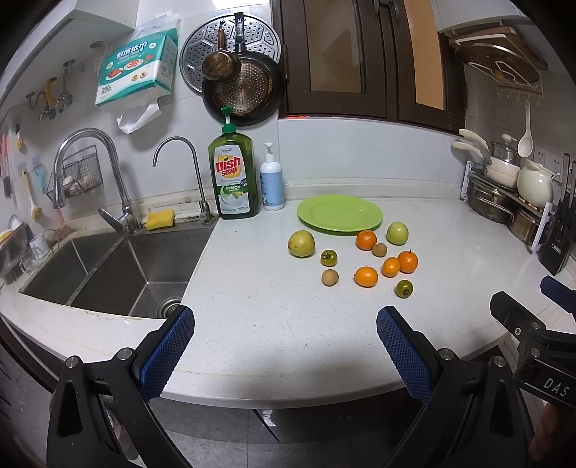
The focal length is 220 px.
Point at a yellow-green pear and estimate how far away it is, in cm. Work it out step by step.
Position in the image: (301, 244)
Opposite edges: (287, 244), (315, 244)
Size in the image = 315 - 287 = 28 px
Real size: about 5.1 cm
Depth = focal length * real size / size in the image = 220 * 5.1 / 28 = 40.1 cm
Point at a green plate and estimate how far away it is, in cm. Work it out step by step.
Position in the image: (339, 213)
Opposite edges: (296, 211), (383, 218)
Size in the image = sqrt((383 - 296)^2 + (218 - 211)^2) = 87 px
Real size: about 21.8 cm
Depth = focal length * real size / size in the image = 220 * 21.8 / 87 = 55.1 cm
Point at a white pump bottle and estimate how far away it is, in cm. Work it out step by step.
Position in the image: (272, 184)
Opposite edges: (260, 177), (282, 176)
Size in the image = sqrt((282 - 260)^2 + (177 - 176)^2) = 22 px
Real size: about 5.9 cm
Depth = focal length * real size / size in the image = 220 * 5.9 / 22 = 59.0 cm
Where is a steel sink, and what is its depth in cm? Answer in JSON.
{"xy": [108, 274], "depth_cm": 48.7}
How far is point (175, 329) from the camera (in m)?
0.09
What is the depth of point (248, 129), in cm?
56.7
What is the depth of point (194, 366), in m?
0.23
